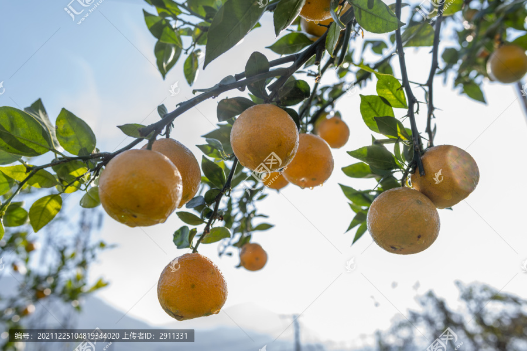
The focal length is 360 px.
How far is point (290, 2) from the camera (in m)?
0.344
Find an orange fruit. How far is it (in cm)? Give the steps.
Location: (140, 188)
Edges: (99, 190), (181, 185)
Size in the image = √((181 − 99)² + (190 − 185)²) = 82 px
Actual size ≈ 7.0 cm
Depth = focal length × actual size / size in the image = 360 × 7.0 / 82 = 30.7 cm
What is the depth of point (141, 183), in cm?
29.6
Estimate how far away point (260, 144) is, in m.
0.351
